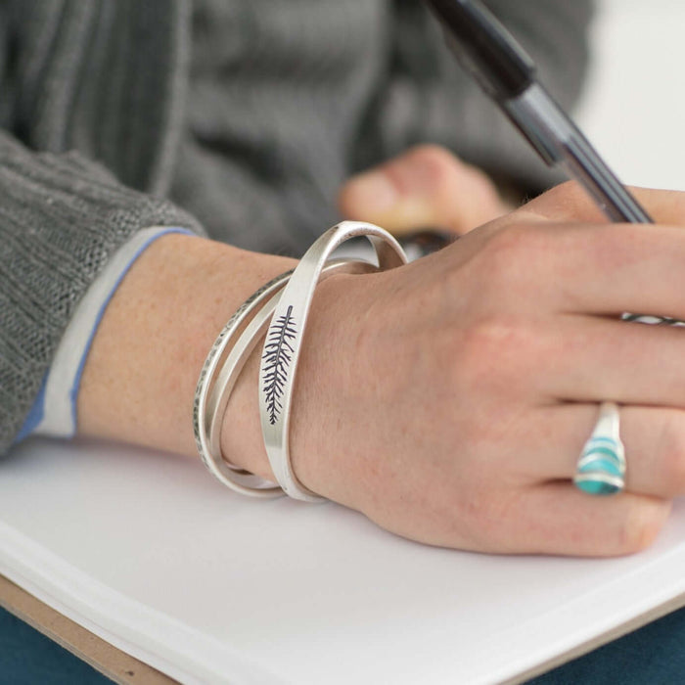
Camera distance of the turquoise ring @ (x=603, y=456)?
about 296 mm
